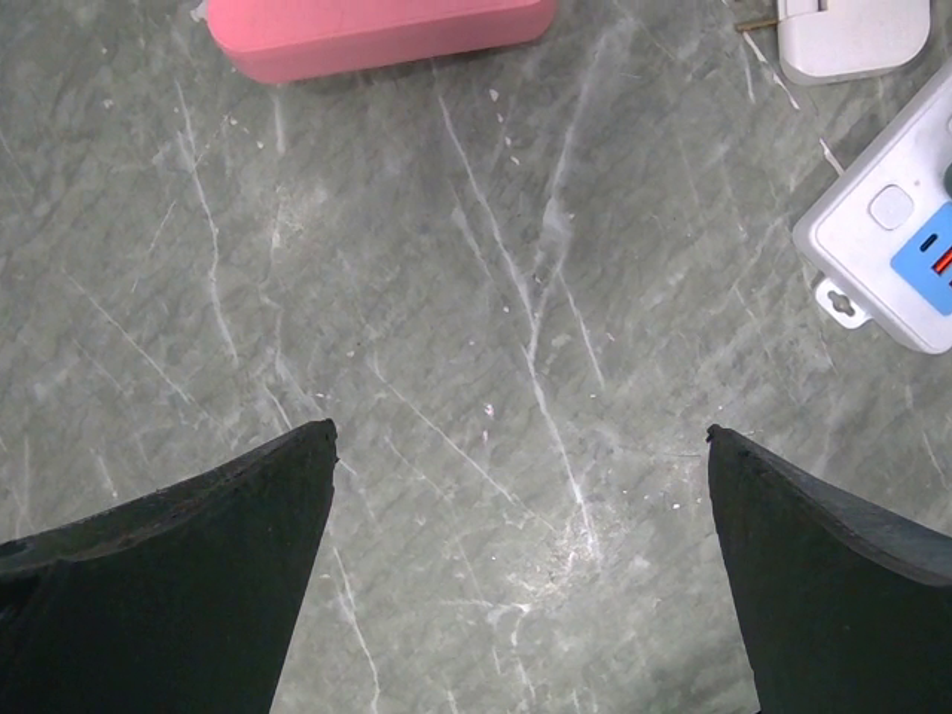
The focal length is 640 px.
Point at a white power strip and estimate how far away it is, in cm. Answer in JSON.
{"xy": [864, 223], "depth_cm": 25.6}
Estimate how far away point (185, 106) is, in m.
0.29
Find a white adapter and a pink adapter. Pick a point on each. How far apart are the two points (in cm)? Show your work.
White adapter: at (847, 37), depth ≈ 25.7 cm
Pink adapter: at (290, 40), depth ≈ 24.1 cm
Gap in the image plane ≈ 21.9 cm
Depth gap = 25.7 - 24.1 = 1.6 cm
Straight-line distance = √(gap in the image plane² + depth gap²) = √(21.9² + 1.6²) = 22.0 cm
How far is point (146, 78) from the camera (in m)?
0.29
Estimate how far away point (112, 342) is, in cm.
31.8
